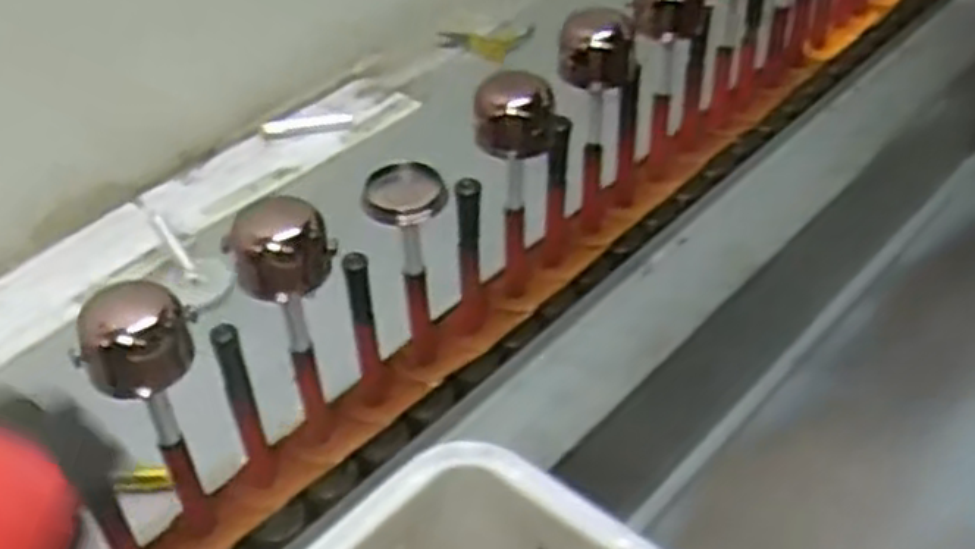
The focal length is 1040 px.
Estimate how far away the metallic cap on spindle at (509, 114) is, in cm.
73.3
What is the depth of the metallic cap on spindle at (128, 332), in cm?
58.3
